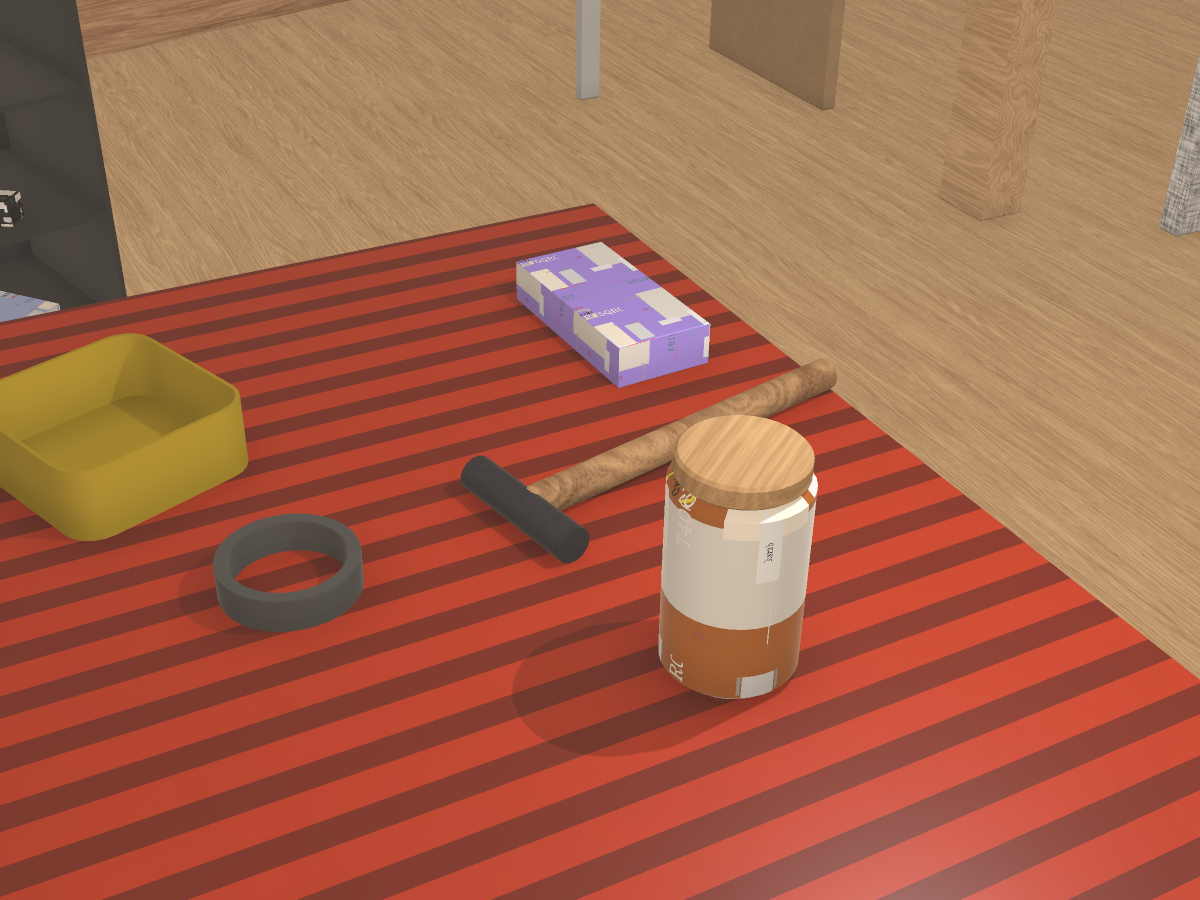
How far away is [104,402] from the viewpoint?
115.0cm

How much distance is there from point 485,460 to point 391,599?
5.35 inches

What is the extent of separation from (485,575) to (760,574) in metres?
0.22

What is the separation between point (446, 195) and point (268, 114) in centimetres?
74.2

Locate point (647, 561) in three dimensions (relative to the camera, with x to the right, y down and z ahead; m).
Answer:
(0.031, 0.074, 1.001)

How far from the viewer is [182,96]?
4.18 meters

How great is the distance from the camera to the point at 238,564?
0.98m

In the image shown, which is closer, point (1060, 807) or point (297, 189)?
point (1060, 807)

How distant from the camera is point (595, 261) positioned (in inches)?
51.03

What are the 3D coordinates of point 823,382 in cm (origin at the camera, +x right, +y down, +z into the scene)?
(17.3, -5.2, 117.0)

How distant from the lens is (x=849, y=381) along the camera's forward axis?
291.6cm

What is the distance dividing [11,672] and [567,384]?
0.47 m

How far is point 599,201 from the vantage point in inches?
142.48

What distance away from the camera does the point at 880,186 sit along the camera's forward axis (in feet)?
12.21

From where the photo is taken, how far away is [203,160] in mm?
3796

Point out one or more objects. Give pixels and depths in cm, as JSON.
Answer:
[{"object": "hammer", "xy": [621, 464], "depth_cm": 106.0}, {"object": "box", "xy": [612, 314], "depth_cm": 121.5}]

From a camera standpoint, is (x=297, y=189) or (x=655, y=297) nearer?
(x=655, y=297)

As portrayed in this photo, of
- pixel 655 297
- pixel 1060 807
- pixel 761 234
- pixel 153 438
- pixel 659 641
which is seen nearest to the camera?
pixel 1060 807
